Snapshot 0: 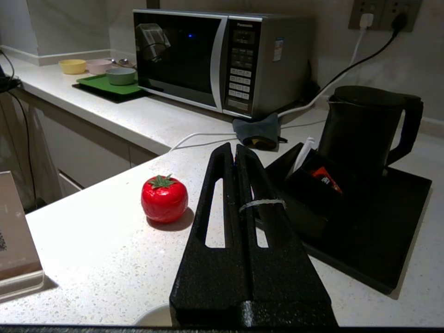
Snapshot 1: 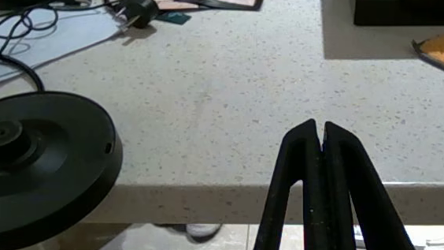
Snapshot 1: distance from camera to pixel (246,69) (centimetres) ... 44.1
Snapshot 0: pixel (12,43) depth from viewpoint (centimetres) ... 152.9
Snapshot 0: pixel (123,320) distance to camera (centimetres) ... 34.1
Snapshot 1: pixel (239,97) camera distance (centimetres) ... 40.8
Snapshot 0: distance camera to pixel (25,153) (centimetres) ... 144.6
